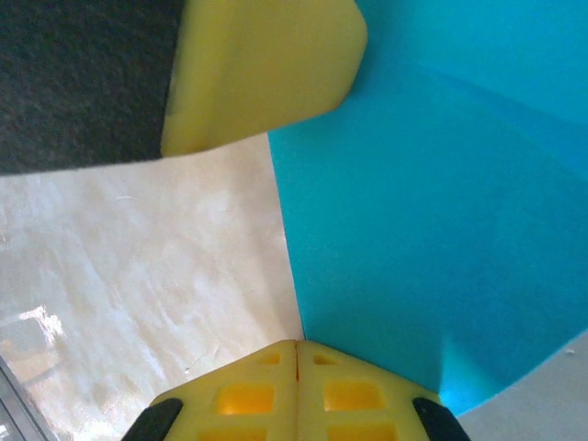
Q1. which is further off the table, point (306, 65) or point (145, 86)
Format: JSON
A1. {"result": "point (145, 86)"}

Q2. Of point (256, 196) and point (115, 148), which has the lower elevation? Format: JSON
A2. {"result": "point (256, 196)"}

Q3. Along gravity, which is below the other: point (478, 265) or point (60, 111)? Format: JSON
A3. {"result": "point (478, 265)"}

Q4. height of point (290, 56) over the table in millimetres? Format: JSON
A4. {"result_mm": 29}

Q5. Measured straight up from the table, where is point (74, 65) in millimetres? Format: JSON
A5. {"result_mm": 51}

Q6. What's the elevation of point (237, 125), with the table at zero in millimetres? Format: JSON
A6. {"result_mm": 35}

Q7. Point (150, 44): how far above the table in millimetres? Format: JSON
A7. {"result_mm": 46}

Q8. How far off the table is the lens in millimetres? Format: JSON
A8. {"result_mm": 73}

